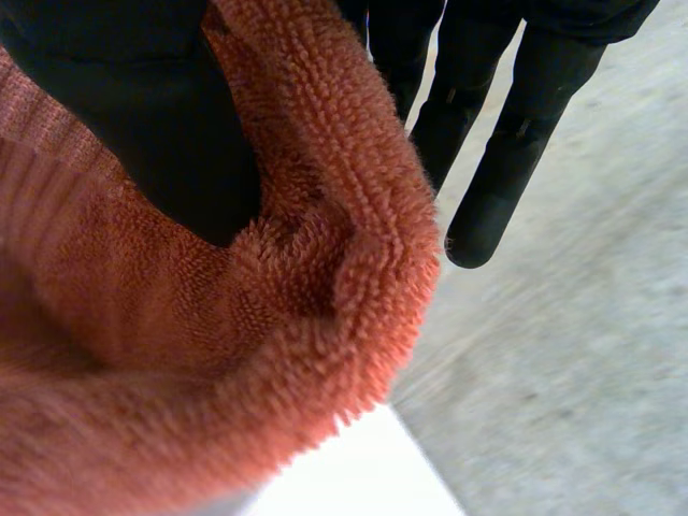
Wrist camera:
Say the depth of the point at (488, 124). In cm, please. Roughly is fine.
Roughly 65 centimeters.
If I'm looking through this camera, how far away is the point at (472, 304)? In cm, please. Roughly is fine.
Roughly 57 centimeters.
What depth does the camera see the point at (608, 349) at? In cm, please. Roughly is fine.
Roughly 49 centimeters.
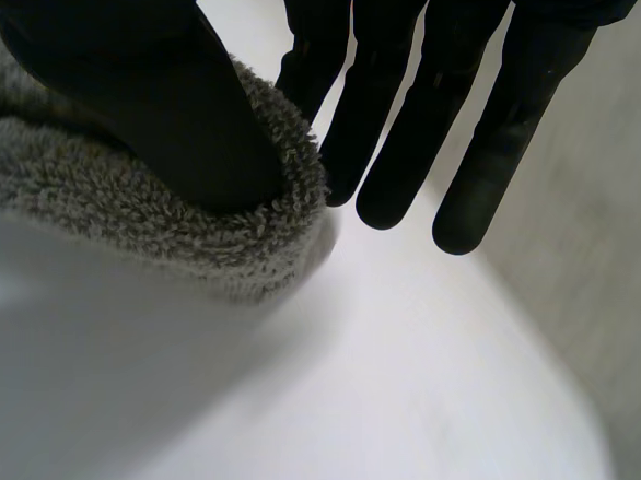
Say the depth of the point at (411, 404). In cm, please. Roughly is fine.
Roughly 28 centimeters.
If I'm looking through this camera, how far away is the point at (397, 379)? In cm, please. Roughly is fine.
Roughly 29 centimeters.
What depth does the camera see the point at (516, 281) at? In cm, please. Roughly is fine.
Roughly 61 centimeters.
